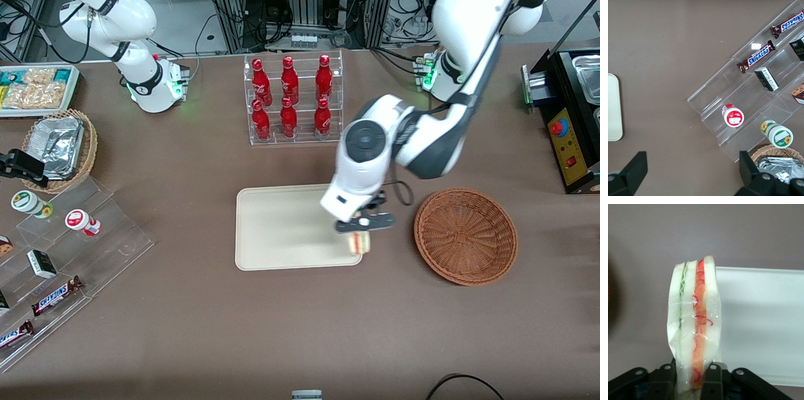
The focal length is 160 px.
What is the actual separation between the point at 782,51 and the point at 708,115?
34.1 cm

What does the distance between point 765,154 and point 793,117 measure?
0.570 feet

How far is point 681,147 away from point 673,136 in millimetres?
56

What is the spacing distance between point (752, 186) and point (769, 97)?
544 mm

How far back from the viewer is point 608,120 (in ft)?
2.01

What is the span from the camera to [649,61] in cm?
58.1

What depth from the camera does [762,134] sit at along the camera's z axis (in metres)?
0.52

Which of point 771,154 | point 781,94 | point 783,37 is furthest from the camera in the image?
point 771,154

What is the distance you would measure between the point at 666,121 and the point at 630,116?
138mm

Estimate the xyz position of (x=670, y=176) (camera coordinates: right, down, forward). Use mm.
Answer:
(-143, 314, 651)

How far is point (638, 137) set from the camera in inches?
24.63

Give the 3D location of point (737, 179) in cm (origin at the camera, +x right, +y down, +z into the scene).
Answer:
(12.7, 32.9, 66.5)

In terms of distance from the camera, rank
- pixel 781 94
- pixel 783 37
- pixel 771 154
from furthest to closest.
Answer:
1. pixel 771 154
2. pixel 783 37
3. pixel 781 94

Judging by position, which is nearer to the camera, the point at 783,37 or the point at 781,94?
the point at 781,94

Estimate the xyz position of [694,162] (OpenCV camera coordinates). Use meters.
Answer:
(-0.044, 0.253, 0.640)

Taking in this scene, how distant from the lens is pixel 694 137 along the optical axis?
24.55 inches

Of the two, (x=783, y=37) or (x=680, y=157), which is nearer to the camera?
(x=783, y=37)

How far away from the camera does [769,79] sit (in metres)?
0.43

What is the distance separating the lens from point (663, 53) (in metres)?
0.58

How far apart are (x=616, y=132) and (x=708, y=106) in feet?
1.20

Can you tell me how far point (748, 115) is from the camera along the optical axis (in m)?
0.60

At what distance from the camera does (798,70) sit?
1.877ft

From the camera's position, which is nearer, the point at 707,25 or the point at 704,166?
the point at 707,25
